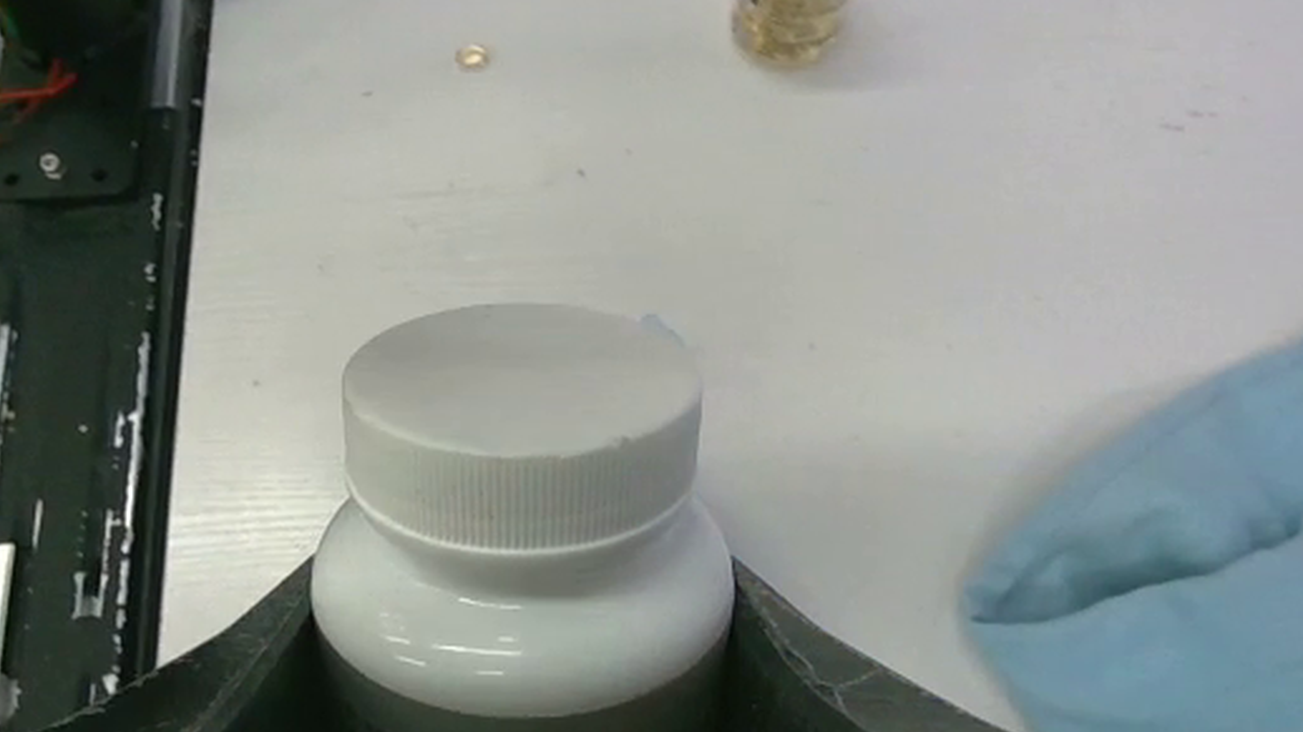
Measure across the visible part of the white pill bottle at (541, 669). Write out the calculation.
Actual size ≈ 4.3 cm
Edges: (328, 669), (720, 669)
Apparent size = 720 − 328 = 392 px
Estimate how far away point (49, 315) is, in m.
0.42
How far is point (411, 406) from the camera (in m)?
0.09
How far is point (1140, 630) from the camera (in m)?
0.34
